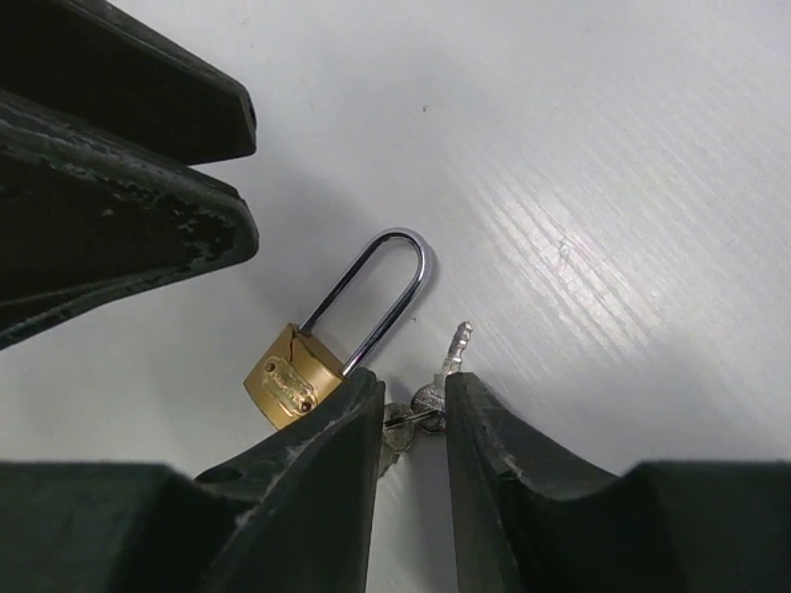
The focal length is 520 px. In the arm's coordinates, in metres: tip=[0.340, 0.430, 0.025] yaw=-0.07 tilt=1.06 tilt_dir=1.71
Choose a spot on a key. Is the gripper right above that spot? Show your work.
Key: pixel (430, 398)
Spot straight below the gripper: (422, 381)
Offset right in the picture ≈ 0.003 m
Offset up in the picture ≈ -0.005 m
Picture right, in the arm's axes = (cos(yaw), sin(yaw)) = (cos(-0.07), sin(-0.07)) = (0.998, -0.070)
Picture up, in the arm's axes = (-sin(yaw), cos(yaw)) = (0.070, 0.998)
Move = offset right · picture right + offset up · picture up = 0.003 · (0.998, -0.070) + (-0.005) · (0.070, 0.998) = (0.003, -0.005) m
Goal = tip + move = (0.340, 0.430) + (0.003, -0.005) = (0.343, 0.425) m
Length of the move = √(0.003² + (-0.005)²) = 0.006 m
Lined up (within 0.02 m)? 0.006 < 0.02, so yes
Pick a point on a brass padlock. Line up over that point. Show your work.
Brass padlock: pixel (297, 372)
Spot straight below the gripper: (422, 381)
Offset right in the picture ≈ -0.037 m
Offset up in the picture ≈ 0.002 m
Picture right, in the arm's axes = (cos(yaw), sin(yaw)) = (cos(-0.07), sin(-0.07)) = (0.998, -0.070)
Picture up, in the arm's axes = (-sin(yaw), cos(yaw)) = (0.070, 0.998)
Move = offset right · picture right + offset up · picture up = -0.037 · (0.998, -0.070) + 0.002 · (0.070, 0.998) = (-0.037, 0.005) m
Goal = tip + move = (0.340, 0.430) + (-0.037, 0.005) = (0.303, 0.435) m
Length of the move = √((-0.037)² + 0.005²) = 0.037 m
Lined up already (within 0.02 m)? 0.037 ≥ 0.02, so no
